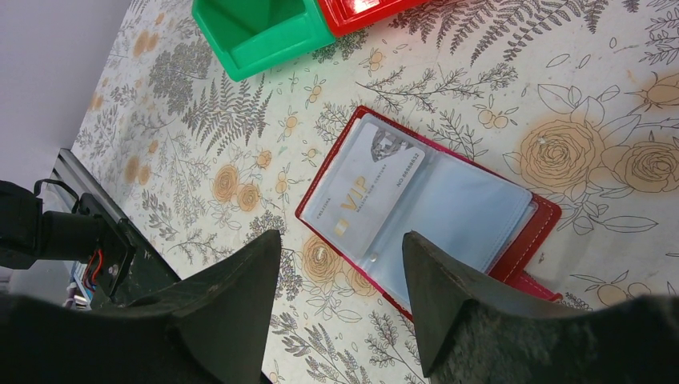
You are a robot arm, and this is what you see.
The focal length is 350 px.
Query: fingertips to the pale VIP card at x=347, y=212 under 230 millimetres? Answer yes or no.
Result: yes
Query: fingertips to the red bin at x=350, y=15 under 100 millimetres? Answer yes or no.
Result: no
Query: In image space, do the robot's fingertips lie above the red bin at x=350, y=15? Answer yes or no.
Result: no
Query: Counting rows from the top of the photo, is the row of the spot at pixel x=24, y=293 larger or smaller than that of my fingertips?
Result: larger
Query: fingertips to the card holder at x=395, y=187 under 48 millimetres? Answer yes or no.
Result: no
